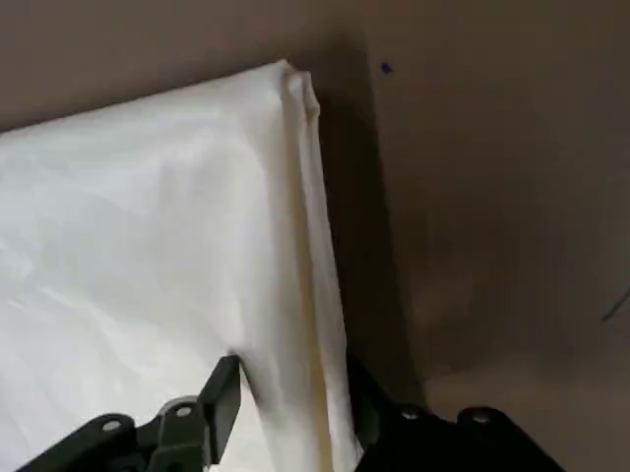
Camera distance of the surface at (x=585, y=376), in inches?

5.0 inches.

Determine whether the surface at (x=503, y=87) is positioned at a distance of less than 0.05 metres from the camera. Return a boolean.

False

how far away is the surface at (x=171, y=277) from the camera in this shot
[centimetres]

14.5 centimetres.

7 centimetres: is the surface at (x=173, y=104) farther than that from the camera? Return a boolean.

True

